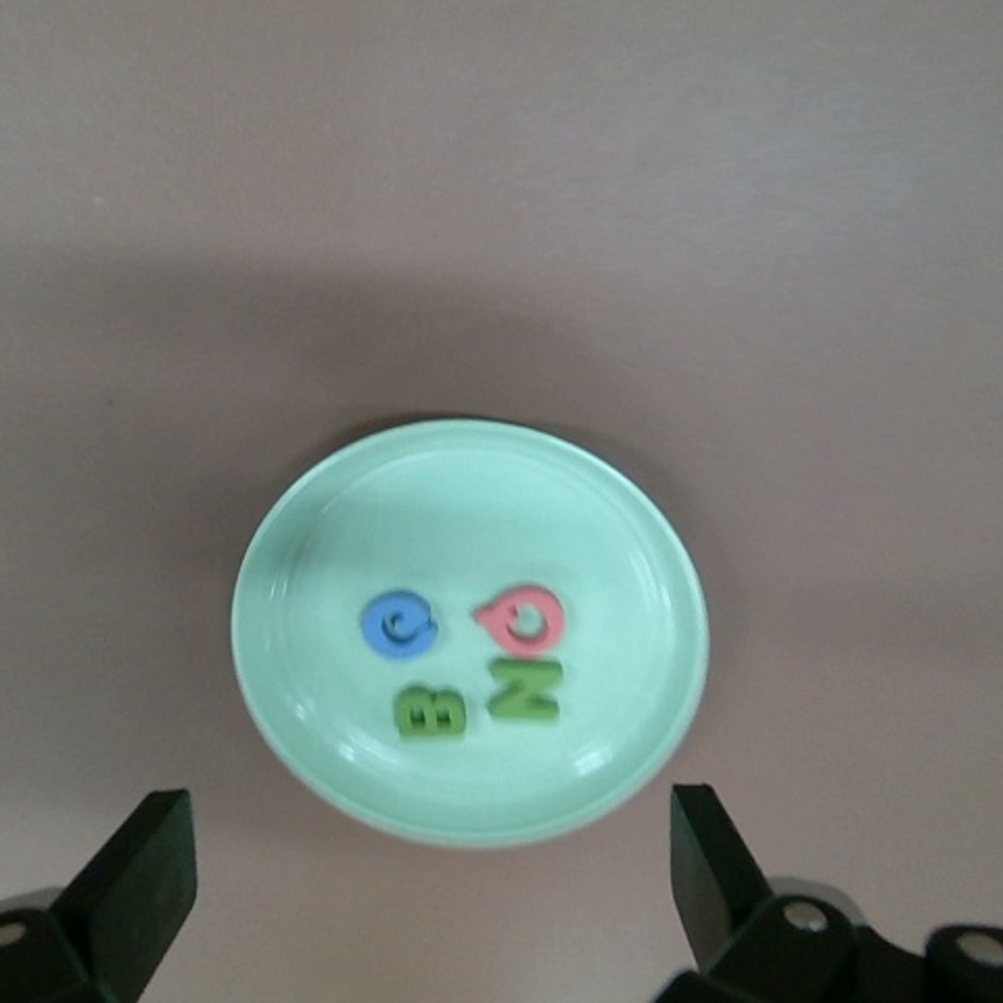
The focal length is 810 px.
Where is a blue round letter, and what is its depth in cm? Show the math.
Pixel: (402, 621)
Edges: (376, 600), (426, 650)
Span in the image = √((426 - 376)² + (650 - 600)²) = 71 px
Real span ≈ 3.2 cm
Depth = focal length · real span / span in the image = 810 · 3.2 / 71 = 36.5 cm
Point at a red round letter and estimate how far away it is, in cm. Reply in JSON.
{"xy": [523, 619], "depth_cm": 35.6}
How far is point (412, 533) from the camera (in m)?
0.346
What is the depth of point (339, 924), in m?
0.421
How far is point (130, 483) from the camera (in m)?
0.349
